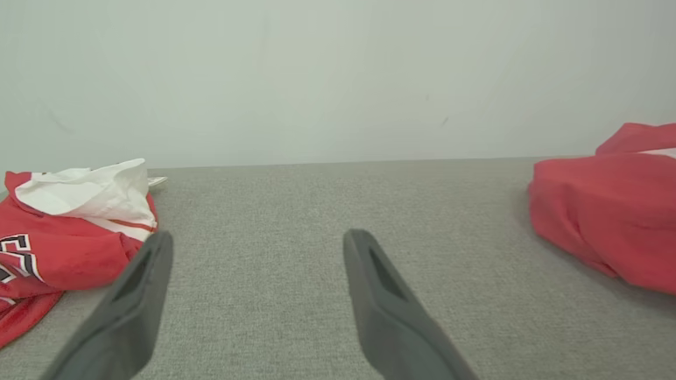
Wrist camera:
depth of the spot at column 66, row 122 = 60 centimeters
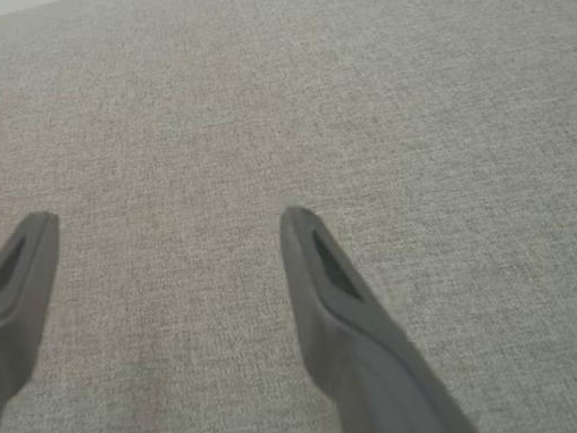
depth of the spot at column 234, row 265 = 18 centimeters
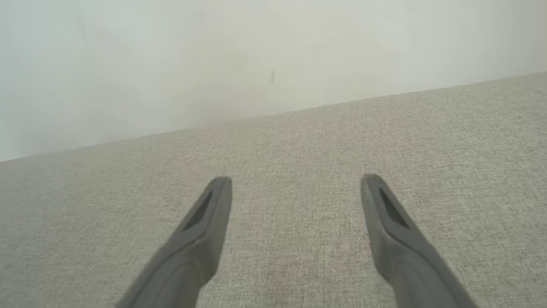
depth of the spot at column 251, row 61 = 51 centimeters
